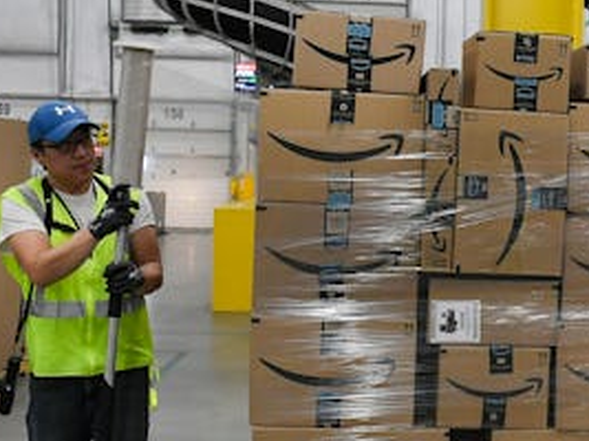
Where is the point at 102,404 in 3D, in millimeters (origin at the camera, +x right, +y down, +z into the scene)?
(-618, 607, 3382)

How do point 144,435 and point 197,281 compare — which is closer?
point 144,435

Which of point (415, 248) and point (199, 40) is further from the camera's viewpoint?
point (199, 40)

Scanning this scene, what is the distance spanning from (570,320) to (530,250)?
0.27 metres

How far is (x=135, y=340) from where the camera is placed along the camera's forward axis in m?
3.40

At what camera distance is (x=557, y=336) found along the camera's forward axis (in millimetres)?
3094

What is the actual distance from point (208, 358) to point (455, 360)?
5.32m

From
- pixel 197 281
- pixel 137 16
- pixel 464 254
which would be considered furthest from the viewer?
pixel 137 16

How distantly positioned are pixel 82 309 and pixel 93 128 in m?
0.59

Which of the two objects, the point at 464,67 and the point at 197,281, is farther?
the point at 197,281

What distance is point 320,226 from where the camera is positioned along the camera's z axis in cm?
314

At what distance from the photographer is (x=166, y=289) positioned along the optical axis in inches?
479

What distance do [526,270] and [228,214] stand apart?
7.15m

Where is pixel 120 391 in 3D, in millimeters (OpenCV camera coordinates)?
(-567, 569, 3410)

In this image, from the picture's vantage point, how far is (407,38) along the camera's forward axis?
328 cm

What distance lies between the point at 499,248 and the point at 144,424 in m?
1.34

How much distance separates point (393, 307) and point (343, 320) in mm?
166

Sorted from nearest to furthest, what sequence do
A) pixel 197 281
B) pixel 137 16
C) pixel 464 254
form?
pixel 464 254 < pixel 197 281 < pixel 137 16

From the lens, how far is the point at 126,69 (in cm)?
278

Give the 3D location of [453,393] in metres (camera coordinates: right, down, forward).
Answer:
(0.51, 0.56, 3.11)

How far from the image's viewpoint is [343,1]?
18.7 m

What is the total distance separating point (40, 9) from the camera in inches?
762

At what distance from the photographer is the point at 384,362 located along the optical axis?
3.12m
